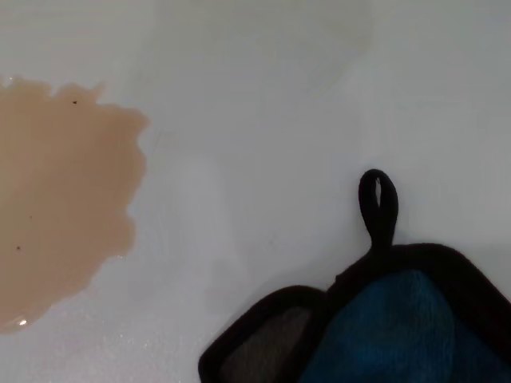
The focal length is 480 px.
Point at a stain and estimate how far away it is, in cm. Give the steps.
Position in the image: (73, 161)
Endpoints: (74, 84), (74, 294)
Size in the image = 294 - 84 = 210 px
Physical size ~ 9.5 cm
Distance = focal length * physical size / size in the image = 480 * 9.5 / 210 = 21.7 cm
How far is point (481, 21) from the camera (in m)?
0.238
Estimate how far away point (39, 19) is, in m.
0.227
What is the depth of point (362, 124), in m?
0.224
